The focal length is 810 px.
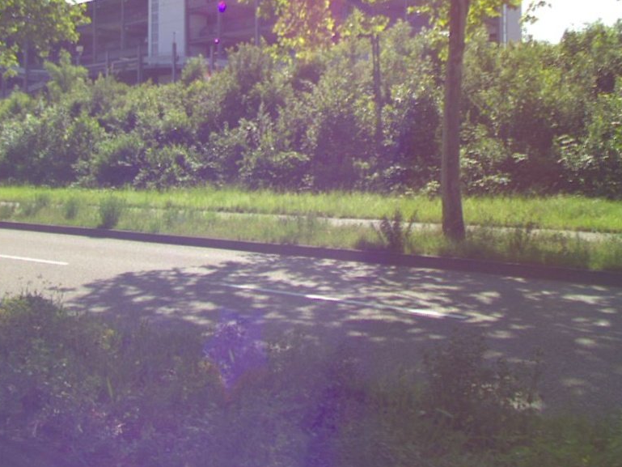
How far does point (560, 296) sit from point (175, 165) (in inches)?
956

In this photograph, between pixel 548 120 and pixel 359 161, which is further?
pixel 359 161

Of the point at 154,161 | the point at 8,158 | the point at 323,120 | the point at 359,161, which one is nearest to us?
the point at 359,161

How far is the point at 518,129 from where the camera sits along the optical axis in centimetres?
2493

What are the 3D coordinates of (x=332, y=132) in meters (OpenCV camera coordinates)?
(0.74, -3.53, 29.24)

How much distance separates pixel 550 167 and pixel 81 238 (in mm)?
13329

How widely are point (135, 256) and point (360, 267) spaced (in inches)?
138

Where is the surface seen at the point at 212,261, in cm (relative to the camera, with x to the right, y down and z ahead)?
(-146, 41, 1181)

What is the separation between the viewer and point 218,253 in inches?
511

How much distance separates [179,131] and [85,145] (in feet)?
20.0

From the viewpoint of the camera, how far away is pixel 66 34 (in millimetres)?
23007

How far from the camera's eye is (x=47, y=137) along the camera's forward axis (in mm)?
39395

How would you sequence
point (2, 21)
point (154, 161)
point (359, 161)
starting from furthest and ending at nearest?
1. point (154, 161)
2. point (359, 161)
3. point (2, 21)

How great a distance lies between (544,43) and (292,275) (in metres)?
24.2

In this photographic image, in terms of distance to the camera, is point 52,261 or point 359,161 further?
point 359,161

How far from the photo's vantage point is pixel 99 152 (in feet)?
120

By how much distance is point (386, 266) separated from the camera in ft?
37.7

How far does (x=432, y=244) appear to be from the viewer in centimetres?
1180

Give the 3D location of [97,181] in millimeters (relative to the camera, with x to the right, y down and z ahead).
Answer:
(-9345, -2148, 34440)

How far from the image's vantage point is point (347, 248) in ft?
40.4

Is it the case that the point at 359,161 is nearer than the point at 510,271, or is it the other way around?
the point at 510,271

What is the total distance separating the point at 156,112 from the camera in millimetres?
35853

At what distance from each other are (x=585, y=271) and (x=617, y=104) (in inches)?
533
